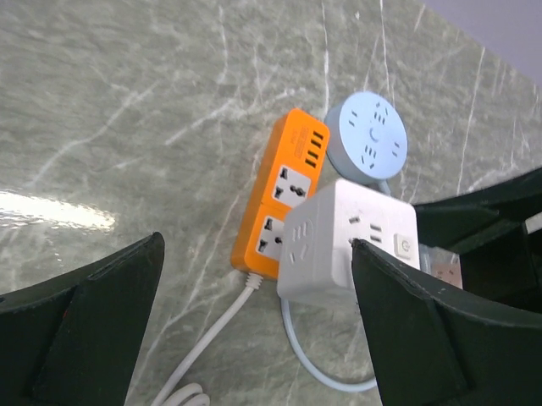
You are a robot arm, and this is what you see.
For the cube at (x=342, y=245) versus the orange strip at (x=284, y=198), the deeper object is the orange strip.
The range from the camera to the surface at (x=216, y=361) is 27.6 centimetres.
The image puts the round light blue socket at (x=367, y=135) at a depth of 35.4 centimetres.
